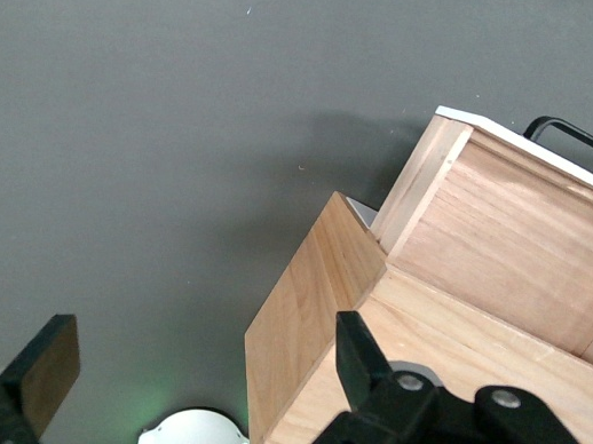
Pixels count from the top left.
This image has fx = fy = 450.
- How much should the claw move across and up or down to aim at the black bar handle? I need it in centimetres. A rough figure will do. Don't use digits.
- Right thirty centimetres and up nine centimetres.
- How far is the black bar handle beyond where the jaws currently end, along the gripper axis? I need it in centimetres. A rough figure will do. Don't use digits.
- Twenty-six centimetres.
